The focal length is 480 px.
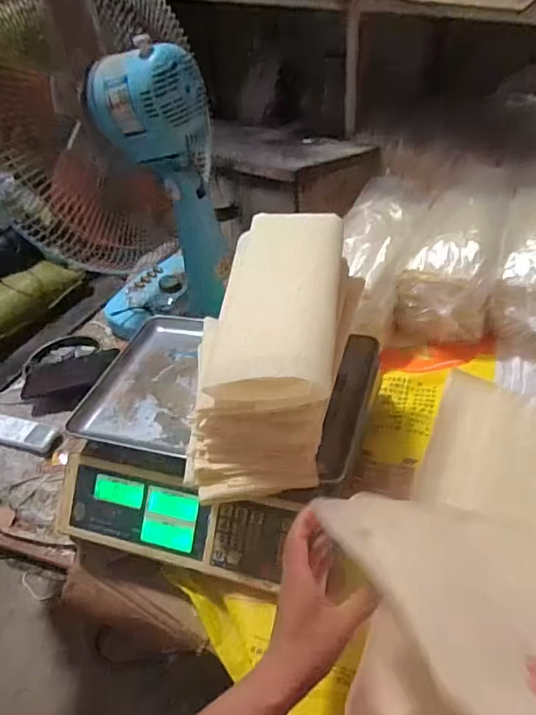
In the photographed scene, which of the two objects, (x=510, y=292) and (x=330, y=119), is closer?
(x=510, y=292)

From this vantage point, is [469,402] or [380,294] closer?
[469,402]

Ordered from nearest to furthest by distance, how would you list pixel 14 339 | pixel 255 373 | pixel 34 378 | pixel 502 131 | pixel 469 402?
pixel 255 373
pixel 469 402
pixel 34 378
pixel 502 131
pixel 14 339

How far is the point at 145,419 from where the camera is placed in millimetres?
569

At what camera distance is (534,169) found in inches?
33.26

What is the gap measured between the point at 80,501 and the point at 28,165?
0.455m

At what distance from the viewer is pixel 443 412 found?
635mm

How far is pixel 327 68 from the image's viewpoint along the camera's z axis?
1.172m

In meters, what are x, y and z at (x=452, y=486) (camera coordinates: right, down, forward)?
(0.224, 0.160, 0.553)

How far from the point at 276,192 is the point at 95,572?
680 mm

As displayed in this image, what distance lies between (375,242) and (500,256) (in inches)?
6.93

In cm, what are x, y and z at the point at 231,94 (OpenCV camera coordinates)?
(-10.1, -73.4, 150.5)

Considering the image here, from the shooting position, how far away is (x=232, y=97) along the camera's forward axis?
4.925ft

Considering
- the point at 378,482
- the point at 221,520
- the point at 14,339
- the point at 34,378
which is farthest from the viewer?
the point at 14,339

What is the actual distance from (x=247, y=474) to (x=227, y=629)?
7.21 inches

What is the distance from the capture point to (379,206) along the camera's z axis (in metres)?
0.776

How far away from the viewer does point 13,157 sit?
68.1 cm

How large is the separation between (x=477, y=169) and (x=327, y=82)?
0.466 metres

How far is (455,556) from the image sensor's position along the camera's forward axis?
1.367ft

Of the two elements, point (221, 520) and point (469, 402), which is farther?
point (469, 402)

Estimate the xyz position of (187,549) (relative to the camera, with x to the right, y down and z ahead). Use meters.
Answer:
(-0.089, 0.216, 0.505)

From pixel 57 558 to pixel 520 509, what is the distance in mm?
592

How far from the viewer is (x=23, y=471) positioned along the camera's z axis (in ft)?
2.235
